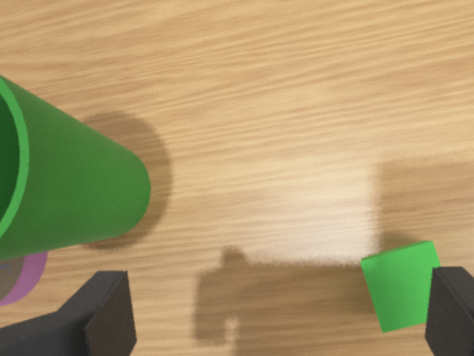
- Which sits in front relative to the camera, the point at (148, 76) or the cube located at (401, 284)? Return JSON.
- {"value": "cube located at (401, 284)"}
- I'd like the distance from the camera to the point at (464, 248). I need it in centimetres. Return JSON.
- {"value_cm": 17.2}
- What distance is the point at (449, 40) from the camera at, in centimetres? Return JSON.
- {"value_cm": 18.5}
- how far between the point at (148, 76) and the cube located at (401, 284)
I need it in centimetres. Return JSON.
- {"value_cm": 15.3}
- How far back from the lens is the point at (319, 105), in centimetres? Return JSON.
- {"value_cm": 19.8}
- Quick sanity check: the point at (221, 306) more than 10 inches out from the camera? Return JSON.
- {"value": false}
